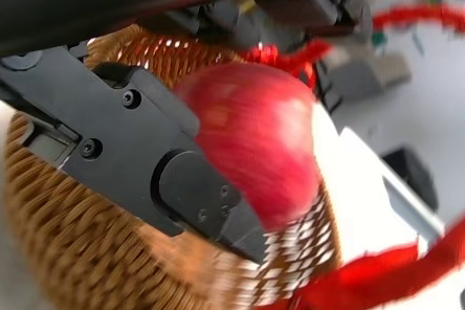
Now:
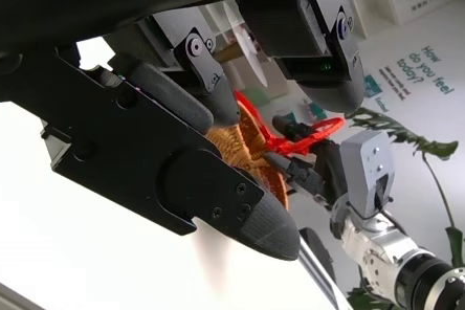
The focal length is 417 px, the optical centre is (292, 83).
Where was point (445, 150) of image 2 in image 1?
out of view
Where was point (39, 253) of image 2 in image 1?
out of view
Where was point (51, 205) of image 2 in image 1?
out of view
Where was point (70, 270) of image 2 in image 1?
out of view
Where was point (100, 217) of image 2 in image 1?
out of view
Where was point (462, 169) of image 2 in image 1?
out of view
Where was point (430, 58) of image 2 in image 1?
out of view
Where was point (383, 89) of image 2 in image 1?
out of view
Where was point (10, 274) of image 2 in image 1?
out of view
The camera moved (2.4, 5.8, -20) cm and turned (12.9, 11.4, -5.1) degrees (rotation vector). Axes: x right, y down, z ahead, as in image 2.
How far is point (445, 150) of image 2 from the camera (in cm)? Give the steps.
In image 1: out of view, so can't triangulate
Depth by eye ≈ 208.2 cm
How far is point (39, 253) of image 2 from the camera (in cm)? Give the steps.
In image 1: out of view, so can't triangulate
Depth by eye ≈ 26.5 cm
